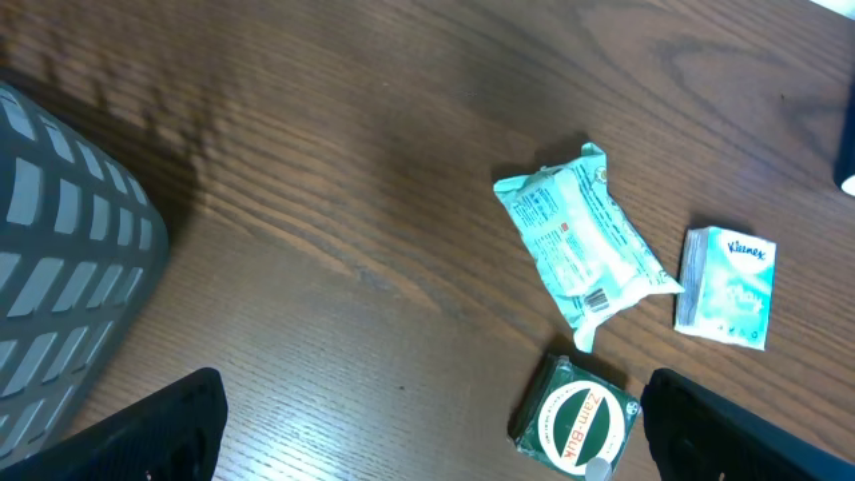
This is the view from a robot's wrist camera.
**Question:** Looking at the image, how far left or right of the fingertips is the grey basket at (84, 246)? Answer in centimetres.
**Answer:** 14.4 cm to the left.

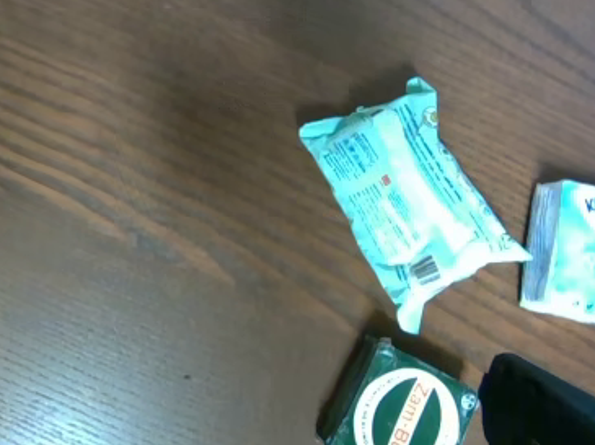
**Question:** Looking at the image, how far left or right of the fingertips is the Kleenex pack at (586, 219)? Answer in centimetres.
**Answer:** 19.9 cm to the right.

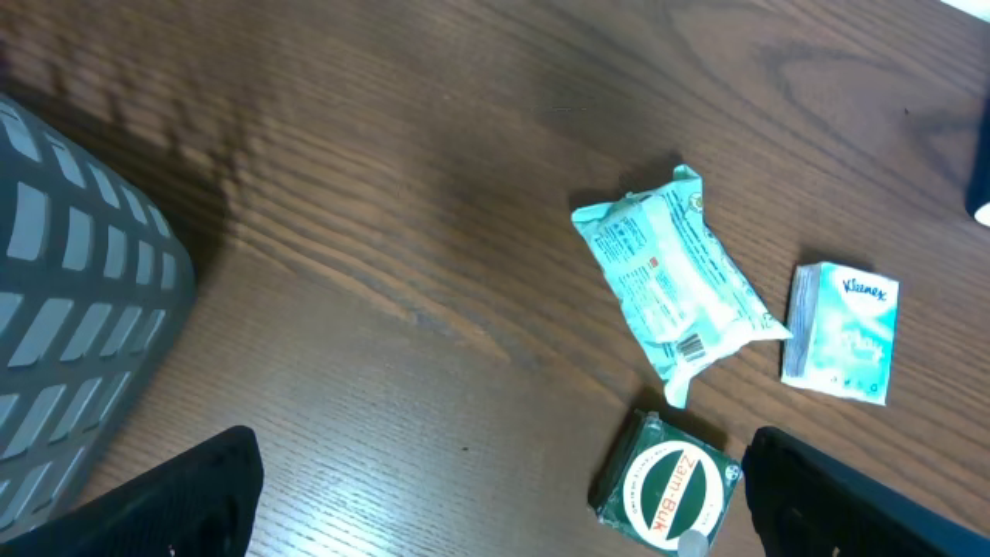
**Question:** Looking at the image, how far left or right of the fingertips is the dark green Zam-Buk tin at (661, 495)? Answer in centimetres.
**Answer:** 8.7 cm to the right.

